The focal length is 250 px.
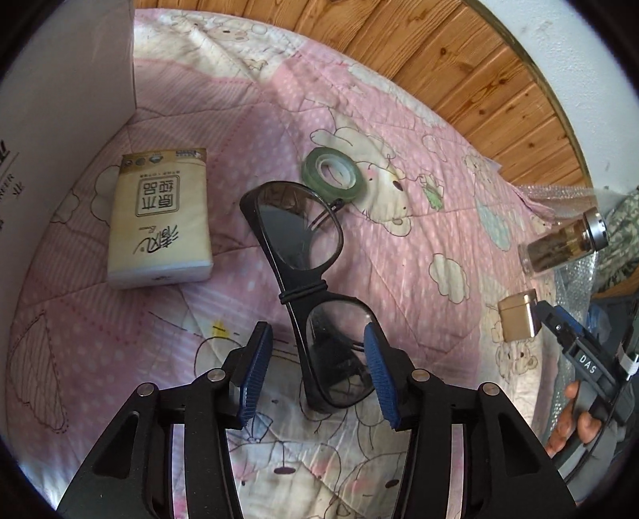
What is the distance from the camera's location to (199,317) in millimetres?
113

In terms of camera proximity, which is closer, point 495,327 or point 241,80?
point 241,80

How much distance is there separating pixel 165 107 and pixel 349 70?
0.257 m

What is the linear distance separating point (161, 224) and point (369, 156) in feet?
0.594

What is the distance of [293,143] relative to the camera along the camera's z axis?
174 mm

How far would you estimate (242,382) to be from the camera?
2.83 inches

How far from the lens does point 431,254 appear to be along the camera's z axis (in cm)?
20.1

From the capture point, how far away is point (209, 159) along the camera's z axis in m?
0.142

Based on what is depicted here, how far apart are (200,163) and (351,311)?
0.115 m

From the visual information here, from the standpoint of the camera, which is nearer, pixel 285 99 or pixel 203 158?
pixel 203 158

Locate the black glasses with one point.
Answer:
(308, 280)

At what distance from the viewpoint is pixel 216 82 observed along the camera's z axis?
0.165m

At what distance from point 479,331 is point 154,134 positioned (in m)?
0.331

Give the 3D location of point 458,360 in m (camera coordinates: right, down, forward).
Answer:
(0.125, 0.084, 0.179)

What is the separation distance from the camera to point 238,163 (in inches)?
5.90

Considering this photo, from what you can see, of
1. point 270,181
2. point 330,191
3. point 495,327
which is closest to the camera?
point 270,181

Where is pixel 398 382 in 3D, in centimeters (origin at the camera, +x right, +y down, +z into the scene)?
(2.8, 4.0, 7.3)

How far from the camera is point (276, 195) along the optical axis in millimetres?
144
